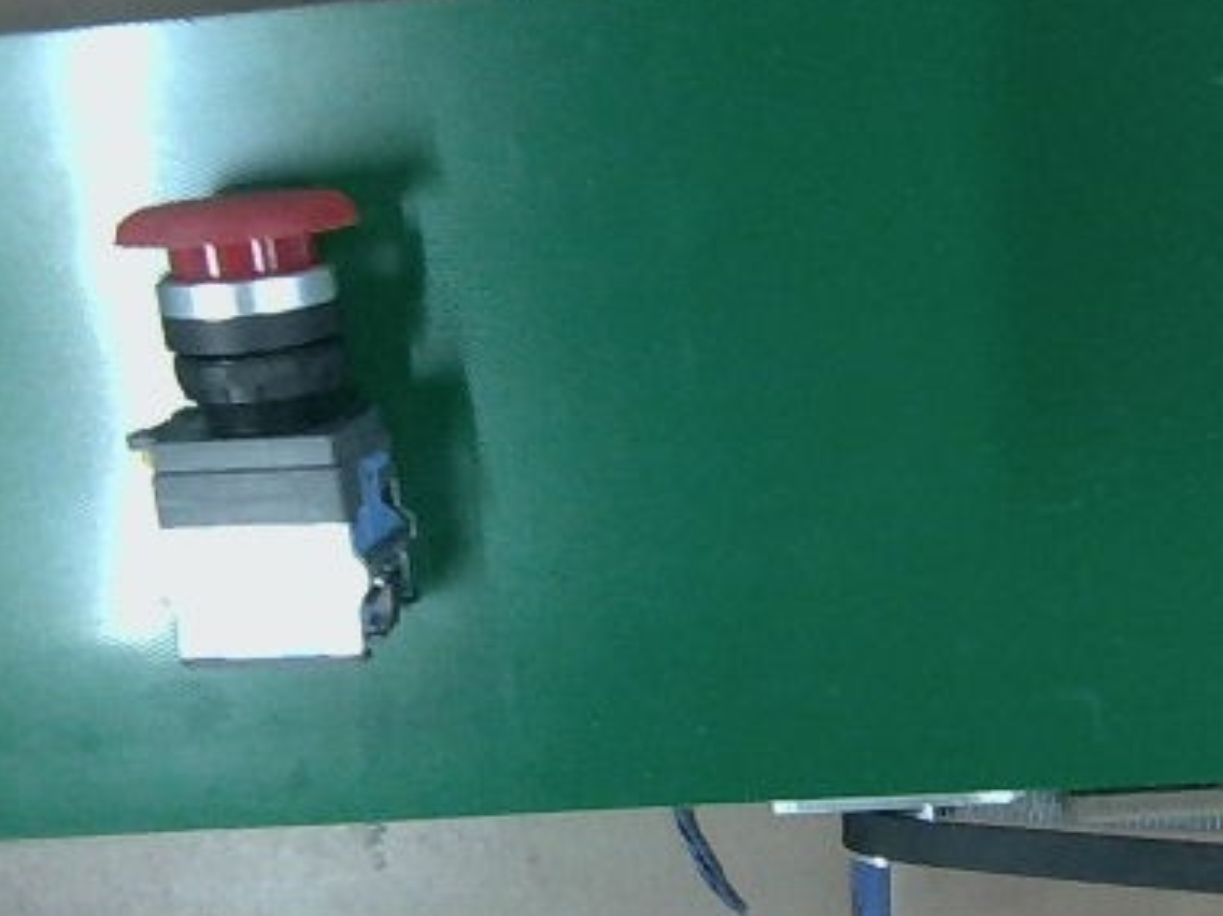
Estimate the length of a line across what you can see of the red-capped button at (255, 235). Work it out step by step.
Physical size ≈ 3.3 cm
Edge pixels: (154, 248), (352, 223)
Size in the image = √((352 - 154)² + (248 - 223)²) = 200 px
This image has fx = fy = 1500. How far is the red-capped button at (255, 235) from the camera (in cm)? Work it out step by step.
Depth = focal length · physical size / size in the image = 1500 · 3.3 / 200 = 24.8 cm
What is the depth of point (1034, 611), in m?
0.271
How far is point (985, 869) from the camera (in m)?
0.298
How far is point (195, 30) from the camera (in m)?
0.260
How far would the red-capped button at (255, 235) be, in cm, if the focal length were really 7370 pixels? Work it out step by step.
Depth = focal length · physical size / size in the image = 7370 · 3.3 / 200 = 121.6 cm
